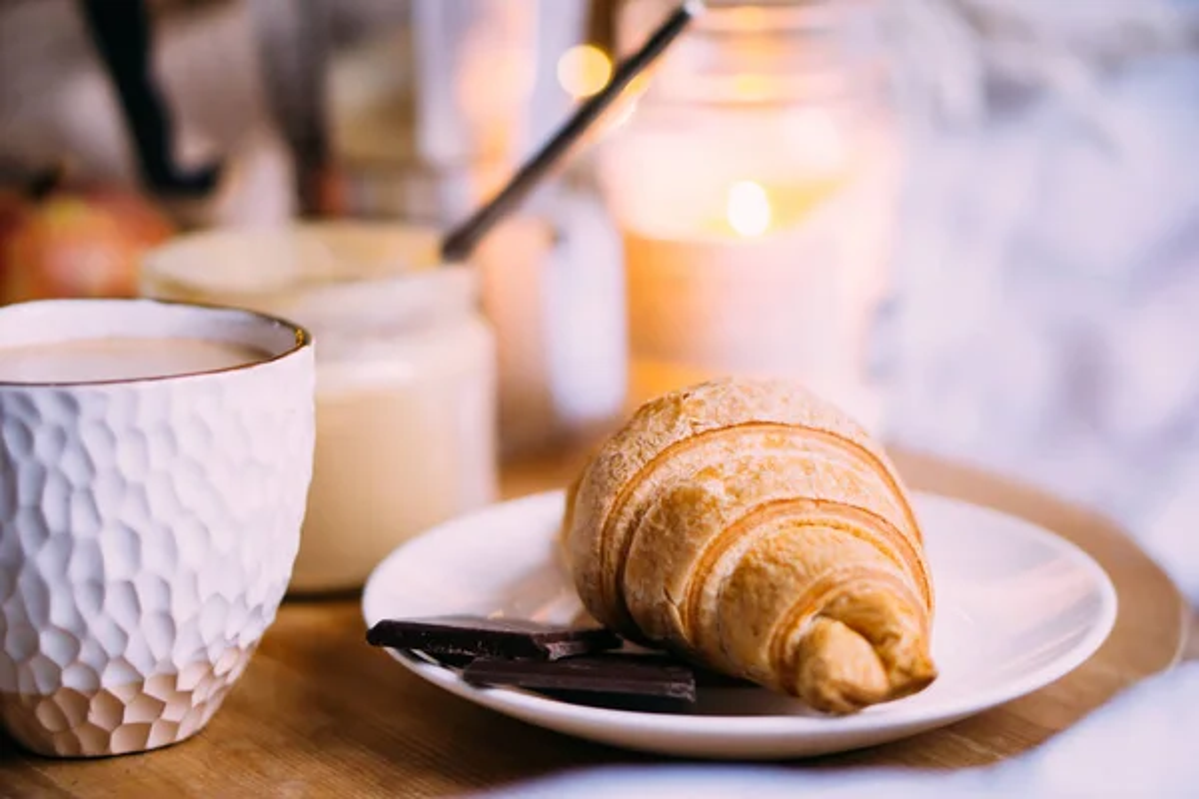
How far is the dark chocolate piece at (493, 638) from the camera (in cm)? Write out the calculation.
Edges: (368, 630), (621, 644)
Physical size ≈ 8.6 cm
Apparent size = √((621 − 368)² + (644 − 630)²) = 253 px
Focal length ≈ 1450 px
Depth = focal length × physical size ÷ apparent size = 1450 × 8.6 ÷ 253 = 49.3 cm
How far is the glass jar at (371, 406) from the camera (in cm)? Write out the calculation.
Edges: (318, 223), (318, 592)
Physical size ≈ 17.2 cm
Apparent size = 592 − 223 = 369 px
Depth = focal length × physical size ÷ apparent size = 1450 × 17.2 ÷ 369 = 67.6 cm
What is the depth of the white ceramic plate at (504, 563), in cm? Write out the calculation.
Edges: (365, 625), (1116, 625)
Physical size ≈ 28.4 cm
Apparent size = 1116 − 365 = 751 px
Depth = focal length × physical size ÷ apparent size = 1450 × 28.4 ÷ 751 = 54.8 cm
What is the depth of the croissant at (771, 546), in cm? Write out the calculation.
Edges: (561, 549), (925, 549)
Physical size ≈ 12.2 cm
Apparent size = 925 − 561 = 364 px
Depth = focal length × physical size ÷ apparent size = 1450 × 12.2 ÷ 364 = 48.6 cm
